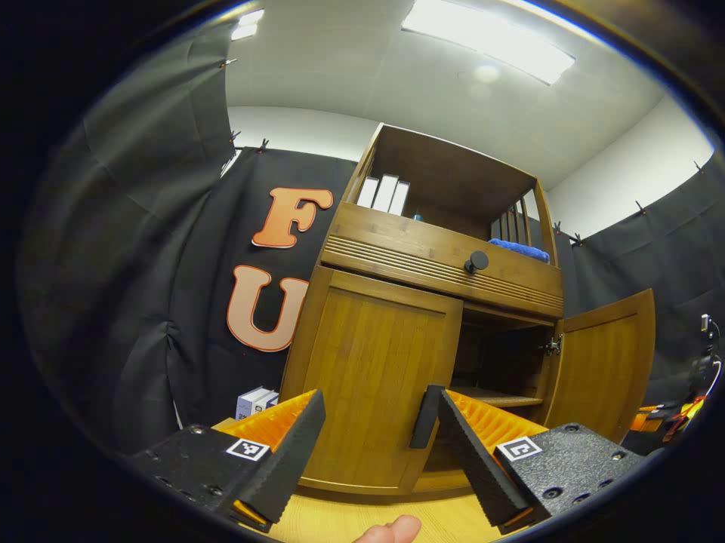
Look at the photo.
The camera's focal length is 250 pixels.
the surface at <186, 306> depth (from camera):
702 millimetres.
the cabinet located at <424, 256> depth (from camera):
436 millimetres.
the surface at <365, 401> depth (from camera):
345 millimetres.
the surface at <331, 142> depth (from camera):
1732 millimetres.
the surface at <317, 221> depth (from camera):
877 millimetres.
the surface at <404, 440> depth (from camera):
326 millimetres.
